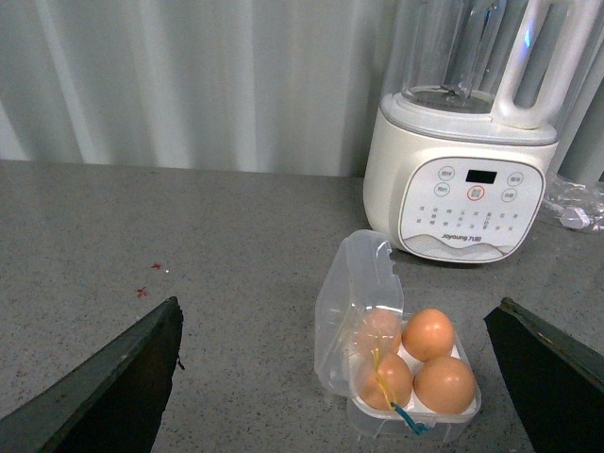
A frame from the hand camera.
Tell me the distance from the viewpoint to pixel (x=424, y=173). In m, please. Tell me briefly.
Estimated at 0.404 metres.
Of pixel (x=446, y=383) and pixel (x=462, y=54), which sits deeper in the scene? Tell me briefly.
Farther: pixel (x=462, y=54)
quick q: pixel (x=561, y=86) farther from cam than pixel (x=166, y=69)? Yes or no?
no
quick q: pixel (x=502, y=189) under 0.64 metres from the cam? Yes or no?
yes
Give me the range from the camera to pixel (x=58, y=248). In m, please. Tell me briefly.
Close to 0.470 metres.
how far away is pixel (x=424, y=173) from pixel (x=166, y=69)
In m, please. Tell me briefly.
Around 0.449 metres.
